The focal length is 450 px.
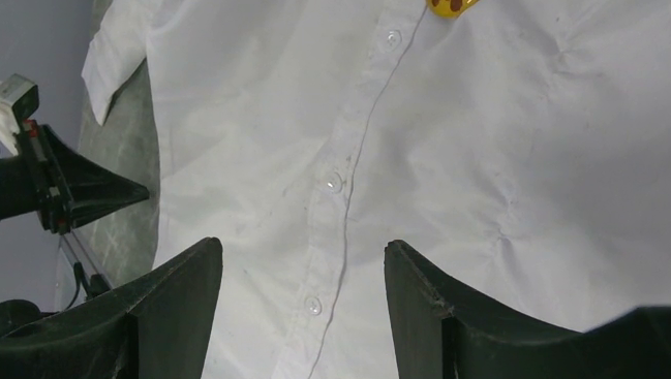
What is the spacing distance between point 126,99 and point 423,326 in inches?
21.48

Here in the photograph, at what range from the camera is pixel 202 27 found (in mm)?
316

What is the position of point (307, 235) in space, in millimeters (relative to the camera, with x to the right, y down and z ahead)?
(-18, 30, 291)

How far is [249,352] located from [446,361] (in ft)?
0.948

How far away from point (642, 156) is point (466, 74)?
8.4 cm

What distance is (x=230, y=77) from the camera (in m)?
0.348

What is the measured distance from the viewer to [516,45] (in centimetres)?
20.4

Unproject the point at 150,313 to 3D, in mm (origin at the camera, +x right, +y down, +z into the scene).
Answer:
(-36, 24, 86)

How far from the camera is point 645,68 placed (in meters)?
0.169

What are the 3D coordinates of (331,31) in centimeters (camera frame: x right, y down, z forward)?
(-0.3, -10.1, 28.7)

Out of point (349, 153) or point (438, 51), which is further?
point (349, 153)

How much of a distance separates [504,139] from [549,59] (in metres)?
0.038

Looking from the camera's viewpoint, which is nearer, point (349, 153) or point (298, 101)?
point (349, 153)

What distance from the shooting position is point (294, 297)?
0.304 metres

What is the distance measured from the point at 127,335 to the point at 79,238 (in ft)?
2.345

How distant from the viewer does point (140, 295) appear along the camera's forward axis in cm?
9.2

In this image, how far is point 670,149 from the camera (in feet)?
0.537

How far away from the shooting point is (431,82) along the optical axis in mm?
235

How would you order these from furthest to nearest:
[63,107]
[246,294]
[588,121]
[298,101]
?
[63,107], [246,294], [298,101], [588,121]

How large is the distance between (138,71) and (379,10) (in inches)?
14.42

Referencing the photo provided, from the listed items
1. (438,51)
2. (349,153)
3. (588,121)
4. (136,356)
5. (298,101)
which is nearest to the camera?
(136,356)

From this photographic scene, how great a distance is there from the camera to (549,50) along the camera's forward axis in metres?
0.194

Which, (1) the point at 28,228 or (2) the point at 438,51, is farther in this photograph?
(1) the point at 28,228
